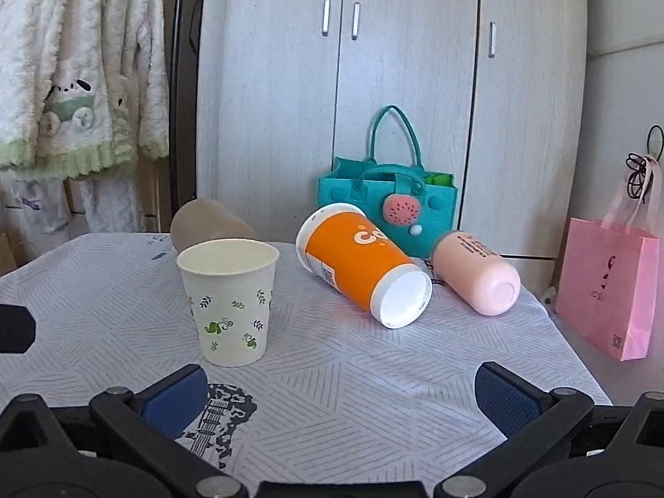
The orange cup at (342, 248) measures 6.8 cm across.
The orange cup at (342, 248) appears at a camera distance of 39.6 cm.
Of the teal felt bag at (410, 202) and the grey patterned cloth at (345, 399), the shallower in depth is the grey patterned cloth.
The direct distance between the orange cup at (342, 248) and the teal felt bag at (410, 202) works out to 48.8 cm.
